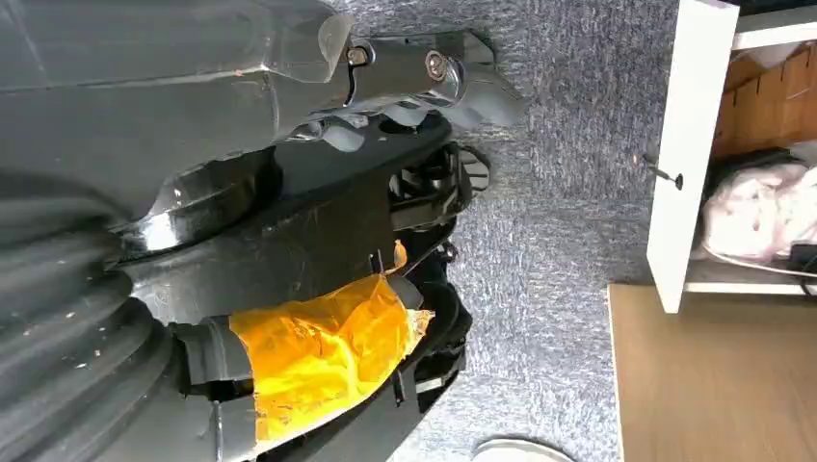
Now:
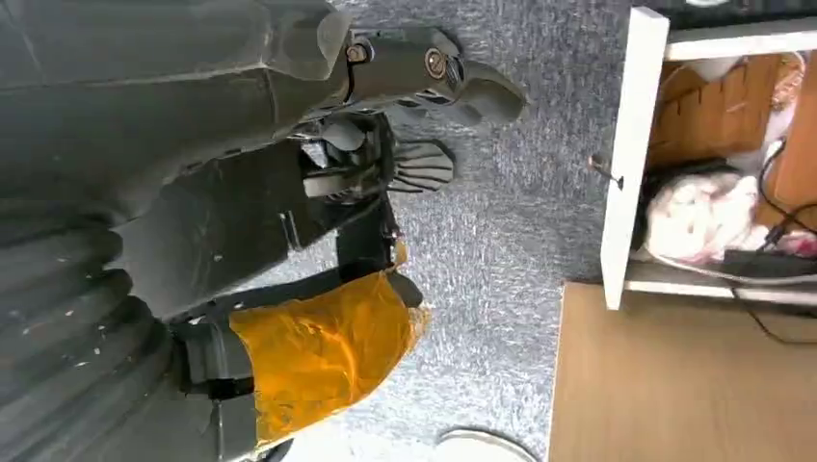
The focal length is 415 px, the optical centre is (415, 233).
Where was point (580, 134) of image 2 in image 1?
[624, 132]
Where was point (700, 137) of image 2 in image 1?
[758, 128]
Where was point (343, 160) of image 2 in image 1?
[423, 186]
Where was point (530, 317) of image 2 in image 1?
[571, 321]
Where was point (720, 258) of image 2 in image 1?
[785, 254]
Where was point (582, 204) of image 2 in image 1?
[626, 204]
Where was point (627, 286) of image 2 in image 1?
[687, 288]
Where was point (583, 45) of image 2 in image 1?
[626, 40]
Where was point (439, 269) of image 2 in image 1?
[474, 279]
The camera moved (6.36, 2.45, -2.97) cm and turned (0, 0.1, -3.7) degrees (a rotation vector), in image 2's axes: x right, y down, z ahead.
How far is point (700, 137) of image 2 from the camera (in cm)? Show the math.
Same point in image 1: (758, 128)
Lens distortion: small
With the camera's turn undone = (758, 128) rotated by (0, -0.1, 3.7) degrees = (763, 150)
Disparity in x = 763 - 700 = 63 px
Pixels from centre = 763 - 415 = 348 px
Depth = (focal length × move right - pixels from centre × move ahead) / disparity = (415 × 6.36 - 348 × (-2.97)) / 63 = (2639.4 - (-1033.56)) / 63 = 3672.96 / 63 = 58.3 cm
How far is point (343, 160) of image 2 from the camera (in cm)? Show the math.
Same point in image 1: (423, 186)
Lens distortion: small
With the camera's turn undone = (423, 186) rotated by (0, -0.1, 3.7) degrees = (425, 187)
Disparity in x = 425 - 343 = 82 px
Pixels from centre = 425 - 415 = 10 px
Depth = (focal length × move right - pixels from centre × move ahead) / disparity = (415 × 6.36 - 10 × (-2.97)) / 82 = (2639.4 - (-29.7)) / 82 = 2669.1 / 82 = 32.5 cm
